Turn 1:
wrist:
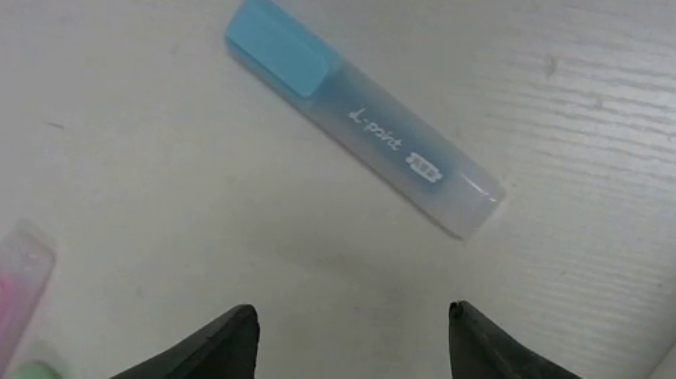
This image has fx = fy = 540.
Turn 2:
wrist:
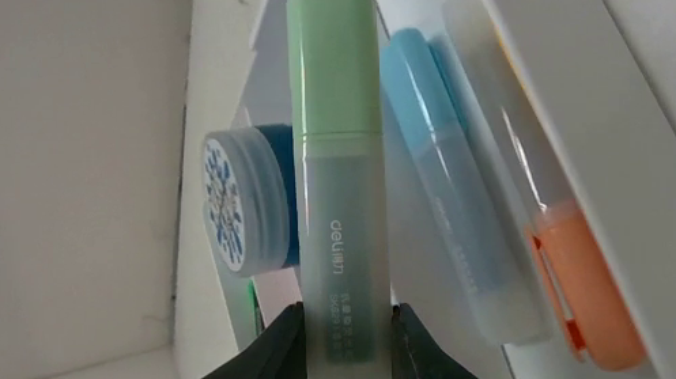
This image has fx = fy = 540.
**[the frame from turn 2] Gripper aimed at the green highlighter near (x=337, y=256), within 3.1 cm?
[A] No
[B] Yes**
B

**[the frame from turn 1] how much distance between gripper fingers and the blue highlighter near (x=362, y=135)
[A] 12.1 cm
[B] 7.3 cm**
B

